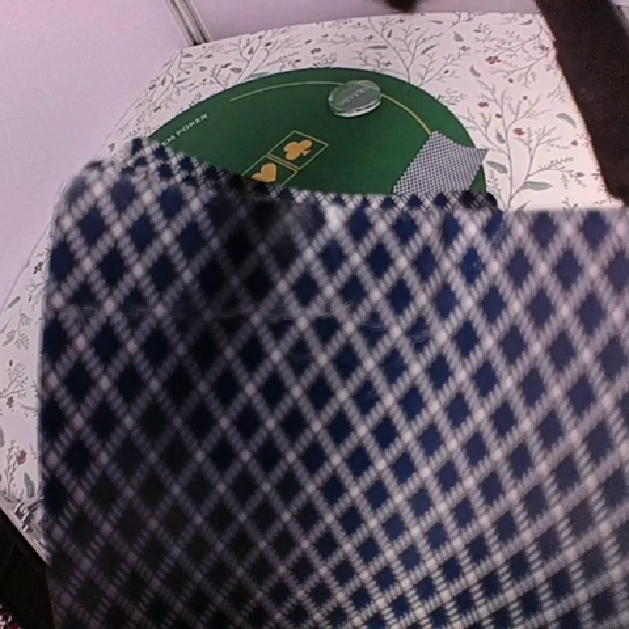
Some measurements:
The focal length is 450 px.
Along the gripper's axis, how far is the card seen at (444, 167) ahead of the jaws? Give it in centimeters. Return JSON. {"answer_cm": 33.7}
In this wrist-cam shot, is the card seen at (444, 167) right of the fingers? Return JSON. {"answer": true}
